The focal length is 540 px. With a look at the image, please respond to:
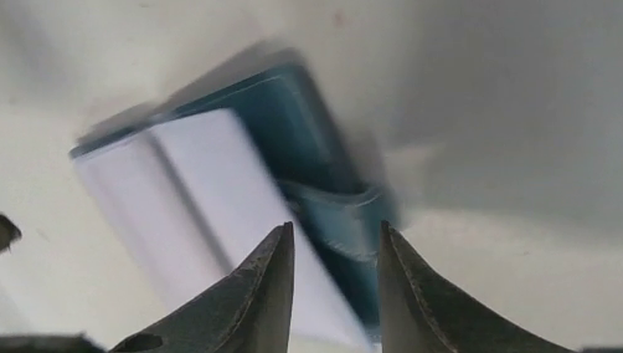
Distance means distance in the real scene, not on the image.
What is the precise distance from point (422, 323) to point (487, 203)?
0.07m

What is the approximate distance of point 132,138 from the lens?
22.1cm

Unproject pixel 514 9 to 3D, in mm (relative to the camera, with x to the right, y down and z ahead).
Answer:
(44, -36, 112)

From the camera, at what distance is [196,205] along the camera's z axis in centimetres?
21.6

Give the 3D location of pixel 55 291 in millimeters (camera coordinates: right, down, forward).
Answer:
(-198, 89, 425)

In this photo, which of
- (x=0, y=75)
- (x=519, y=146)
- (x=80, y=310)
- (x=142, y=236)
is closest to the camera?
(x=519, y=146)

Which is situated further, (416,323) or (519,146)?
(519,146)

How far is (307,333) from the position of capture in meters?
0.22

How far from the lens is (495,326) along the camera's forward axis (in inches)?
3.10

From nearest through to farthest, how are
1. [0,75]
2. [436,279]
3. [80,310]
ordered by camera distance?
[436,279], [0,75], [80,310]

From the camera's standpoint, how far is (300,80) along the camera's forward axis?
0.510 feet

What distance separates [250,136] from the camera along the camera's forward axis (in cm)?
17.7

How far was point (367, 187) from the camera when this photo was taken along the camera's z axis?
0.538 feet

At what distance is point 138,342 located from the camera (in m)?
0.07

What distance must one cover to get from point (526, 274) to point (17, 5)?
8.99 inches

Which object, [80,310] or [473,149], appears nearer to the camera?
[473,149]

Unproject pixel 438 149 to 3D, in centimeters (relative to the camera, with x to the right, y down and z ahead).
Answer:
(3.4, -0.7, 14.3)

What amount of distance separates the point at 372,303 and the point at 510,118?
88mm

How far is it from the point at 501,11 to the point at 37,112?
243 millimetres

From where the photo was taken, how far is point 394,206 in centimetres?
16.2

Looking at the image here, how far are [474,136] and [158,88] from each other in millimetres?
124

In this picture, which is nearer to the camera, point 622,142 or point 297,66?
point 622,142

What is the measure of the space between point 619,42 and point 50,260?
15.33 inches
